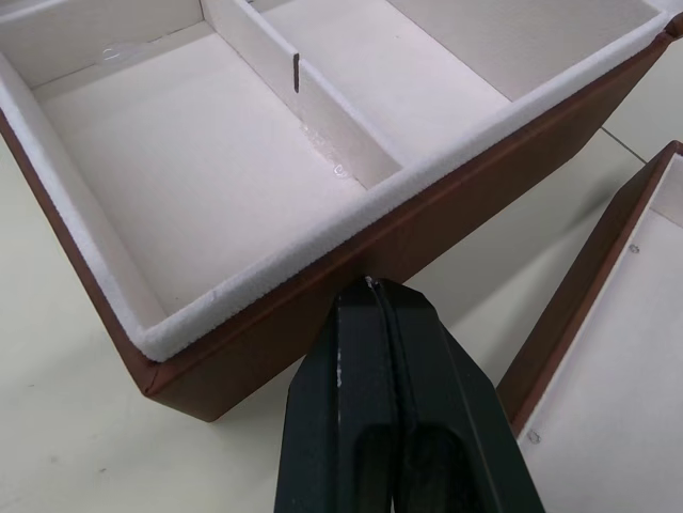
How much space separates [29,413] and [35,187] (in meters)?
0.07

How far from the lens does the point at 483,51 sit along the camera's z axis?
6.85 inches

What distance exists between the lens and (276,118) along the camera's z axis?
16.4 cm

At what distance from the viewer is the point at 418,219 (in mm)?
96

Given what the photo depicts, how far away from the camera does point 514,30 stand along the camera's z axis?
6.25 inches

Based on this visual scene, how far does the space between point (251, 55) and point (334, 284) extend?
12.2cm

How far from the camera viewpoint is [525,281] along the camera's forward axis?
0.471 feet

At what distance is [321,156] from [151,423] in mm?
104

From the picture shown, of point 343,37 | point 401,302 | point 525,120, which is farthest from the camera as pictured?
point 343,37

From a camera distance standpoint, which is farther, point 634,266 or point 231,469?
point 634,266

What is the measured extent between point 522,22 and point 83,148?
6.72 inches

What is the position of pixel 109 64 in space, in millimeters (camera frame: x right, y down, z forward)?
(-96, -79, 170)

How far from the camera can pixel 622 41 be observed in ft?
0.38

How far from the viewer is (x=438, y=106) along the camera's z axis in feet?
0.56

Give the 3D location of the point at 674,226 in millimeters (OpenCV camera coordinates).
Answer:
(124, -11, 152)

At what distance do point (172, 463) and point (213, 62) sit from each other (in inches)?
6.00

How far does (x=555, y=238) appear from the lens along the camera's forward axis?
152mm

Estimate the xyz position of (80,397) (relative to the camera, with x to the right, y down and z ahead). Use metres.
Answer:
(-0.074, 0.040, 0.117)

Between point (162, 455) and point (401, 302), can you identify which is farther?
point (162, 455)

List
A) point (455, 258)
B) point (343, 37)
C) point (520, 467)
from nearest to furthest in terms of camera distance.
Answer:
point (520, 467) < point (455, 258) < point (343, 37)

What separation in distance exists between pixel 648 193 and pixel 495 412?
0.357 ft

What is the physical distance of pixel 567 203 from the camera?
0.521 feet

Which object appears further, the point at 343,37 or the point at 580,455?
the point at 343,37
